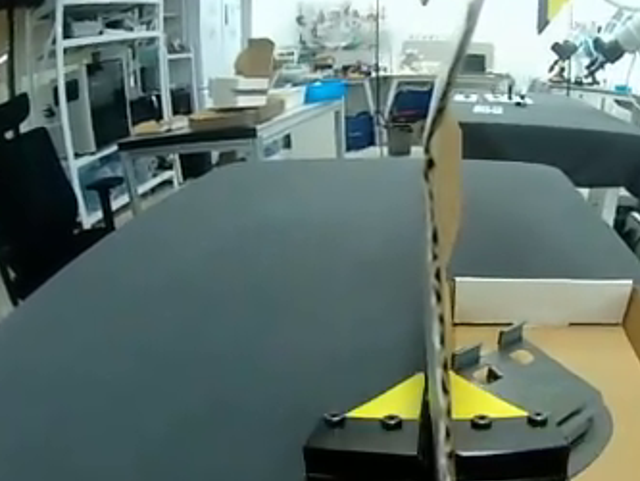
the spot at pixel <548, 399> distance to camera:
195 mm.
distance between the spot at pixel <279, 254> and the spot at pixel <308, 62>:
4673 mm.
the spot at pixel <308, 62> vs the spot at pixel <118, 50> farther:
The spot at pixel <308, 62>.
depth to the spot at pixel <560, 308>:
262 mm.
